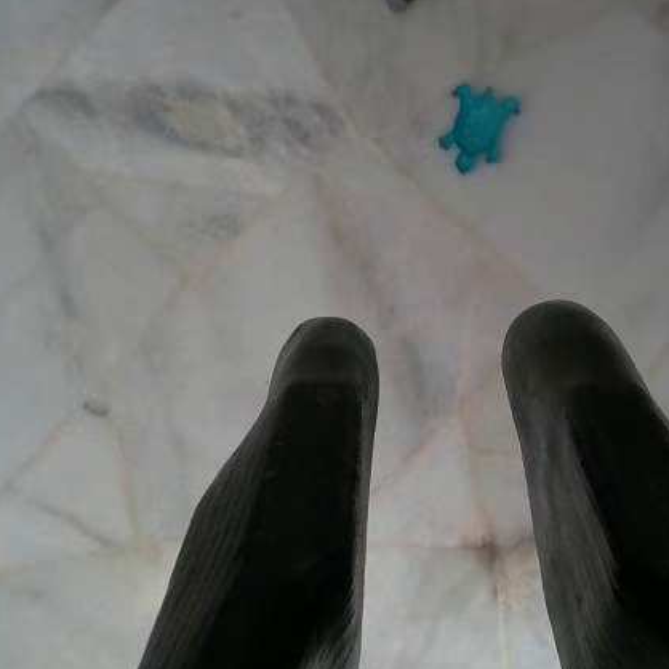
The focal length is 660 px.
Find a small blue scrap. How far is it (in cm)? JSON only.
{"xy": [480, 120], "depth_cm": 67.5}
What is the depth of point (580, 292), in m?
0.652
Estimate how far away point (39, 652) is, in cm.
76.0
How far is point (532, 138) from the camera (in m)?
0.668
